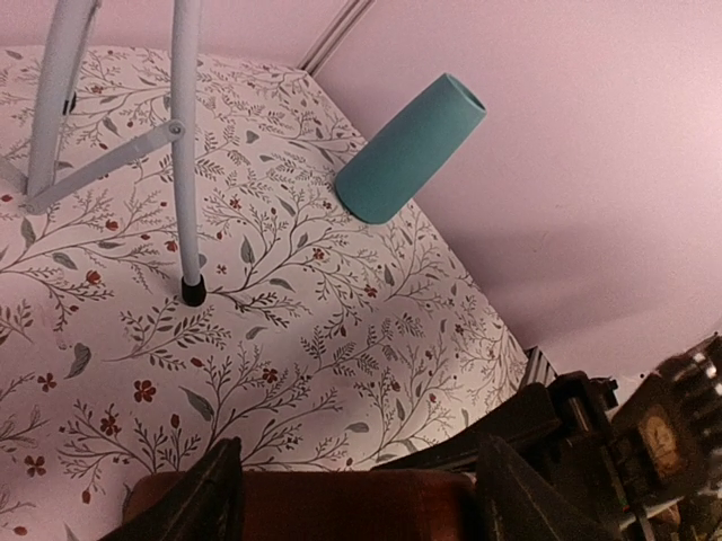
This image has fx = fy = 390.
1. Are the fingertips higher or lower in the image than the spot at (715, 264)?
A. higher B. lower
B
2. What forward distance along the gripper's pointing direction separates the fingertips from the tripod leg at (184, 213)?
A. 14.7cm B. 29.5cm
A
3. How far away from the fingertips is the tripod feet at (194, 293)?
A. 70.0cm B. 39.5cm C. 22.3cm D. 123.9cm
C
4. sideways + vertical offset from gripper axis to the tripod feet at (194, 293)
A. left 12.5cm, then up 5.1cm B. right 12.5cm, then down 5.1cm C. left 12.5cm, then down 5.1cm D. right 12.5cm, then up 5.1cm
C
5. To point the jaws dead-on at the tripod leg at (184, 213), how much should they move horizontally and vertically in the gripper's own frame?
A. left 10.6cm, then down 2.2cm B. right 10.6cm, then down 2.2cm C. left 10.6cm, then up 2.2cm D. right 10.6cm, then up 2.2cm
C
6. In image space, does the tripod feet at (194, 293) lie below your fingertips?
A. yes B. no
B
